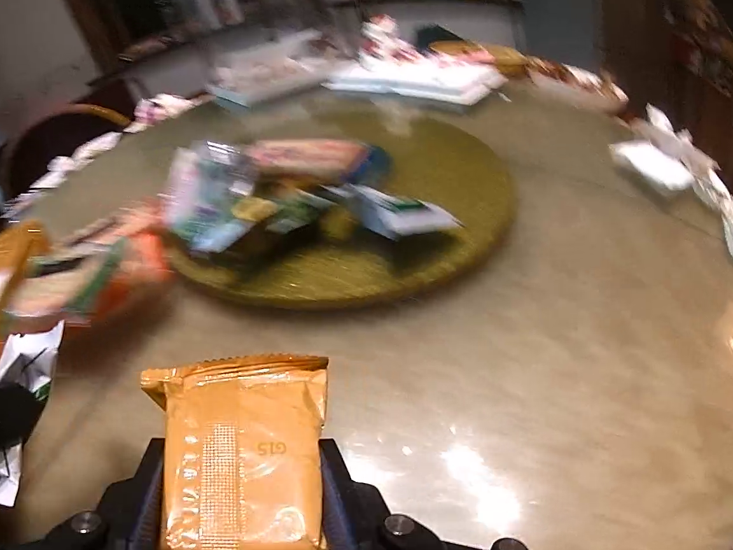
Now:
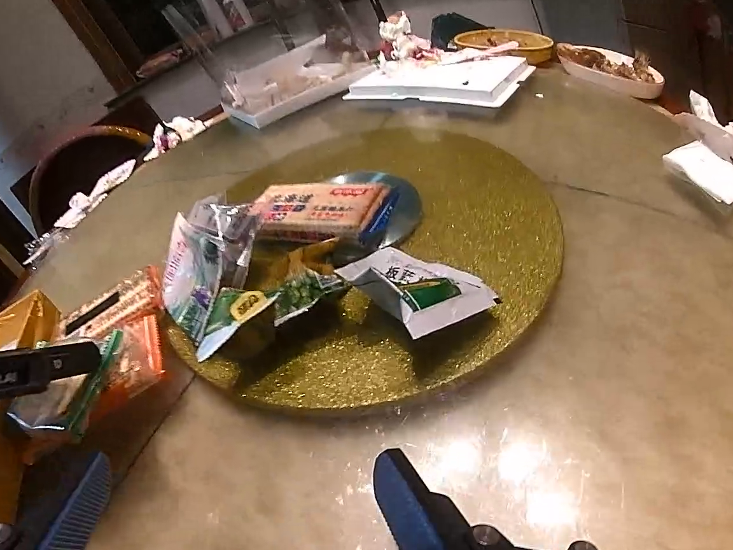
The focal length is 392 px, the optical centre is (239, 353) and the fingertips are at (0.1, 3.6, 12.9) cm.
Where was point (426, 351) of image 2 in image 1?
[400, 261]
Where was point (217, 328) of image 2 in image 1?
[227, 227]
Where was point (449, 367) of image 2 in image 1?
[419, 273]
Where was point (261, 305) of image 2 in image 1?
[271, 210]
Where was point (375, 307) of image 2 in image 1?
[357, 227]
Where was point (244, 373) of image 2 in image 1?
[239, 277]
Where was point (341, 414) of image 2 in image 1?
[323, 306]
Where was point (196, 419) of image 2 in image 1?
[187, 322]
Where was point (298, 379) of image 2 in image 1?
[288, 278]
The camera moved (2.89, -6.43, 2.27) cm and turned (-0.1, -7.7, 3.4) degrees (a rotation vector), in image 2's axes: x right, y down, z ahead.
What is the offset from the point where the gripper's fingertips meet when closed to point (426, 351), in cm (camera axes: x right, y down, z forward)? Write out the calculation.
In image 1: (400, 261)
Lens distortion: too large to triangulate
Depth ≈ 18.9 cm
Right of the camera ≈ 9.8 cm
Down from the camera ≈ -0.1 cm
From the fingertips = (right, down, depth) − fingertips = (9.8, -0.1, 18.9) − (0.1, 3.6, 12.9) = (9.7, -3.7, 6.0) cm
Between the fingers? no
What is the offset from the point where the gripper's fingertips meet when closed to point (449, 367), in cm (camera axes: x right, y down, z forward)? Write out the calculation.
In image 1: (419, 273)
Lens distortion: too large to triangulate
Depth ≈ 17.7 cm
Right of the camera ≈ 10.5 cm
Down from the camera ≈ 0.7 cm
From the fingertips = (right, down, depth) − fingertips = (10.5, 0.7, 17.7) − (0.1, 3.6, 12.9) = (10.4, -2.9, 4.8) cm
Between the fingers? no
